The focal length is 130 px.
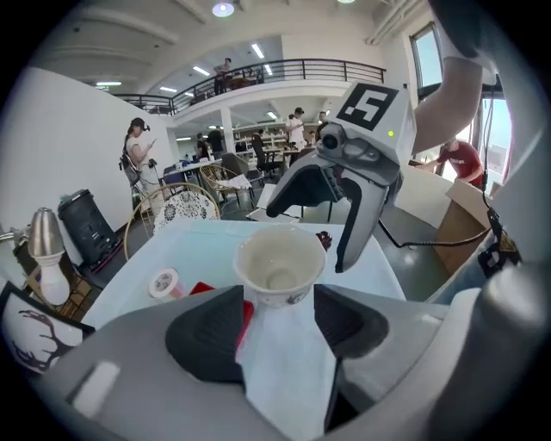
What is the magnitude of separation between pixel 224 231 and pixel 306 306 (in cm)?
26.2

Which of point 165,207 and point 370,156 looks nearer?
point 370,156

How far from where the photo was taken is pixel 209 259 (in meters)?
0.249

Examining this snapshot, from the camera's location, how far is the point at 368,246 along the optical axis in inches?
9.66

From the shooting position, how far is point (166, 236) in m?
0.320

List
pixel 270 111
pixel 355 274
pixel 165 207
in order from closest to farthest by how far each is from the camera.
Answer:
pixel 355 274, pixel 165 207, pixel 270 111

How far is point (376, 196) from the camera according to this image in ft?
0.317

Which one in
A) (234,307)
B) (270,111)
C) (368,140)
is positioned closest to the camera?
(234,307)

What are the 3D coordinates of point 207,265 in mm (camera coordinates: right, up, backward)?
(-140, -89, -236)

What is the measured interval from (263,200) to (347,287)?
6.047 ft

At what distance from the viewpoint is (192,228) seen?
346mm

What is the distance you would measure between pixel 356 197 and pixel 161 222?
0.857 m

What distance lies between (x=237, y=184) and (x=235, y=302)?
1.452 m

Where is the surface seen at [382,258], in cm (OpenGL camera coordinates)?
(21.1, -7.4, -21.2)

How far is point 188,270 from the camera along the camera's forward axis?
0.738 ft

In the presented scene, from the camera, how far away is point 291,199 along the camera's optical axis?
183 mm

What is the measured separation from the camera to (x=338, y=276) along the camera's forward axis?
200mm

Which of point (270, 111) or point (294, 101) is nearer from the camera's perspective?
point (294, 101)

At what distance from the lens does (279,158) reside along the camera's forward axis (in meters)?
3.074

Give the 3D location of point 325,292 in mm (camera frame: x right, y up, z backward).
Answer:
(31, -45, -73)

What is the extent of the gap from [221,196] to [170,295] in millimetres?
2287

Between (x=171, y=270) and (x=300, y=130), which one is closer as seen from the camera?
(x=171, y=270)

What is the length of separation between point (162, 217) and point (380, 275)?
36.46 inches
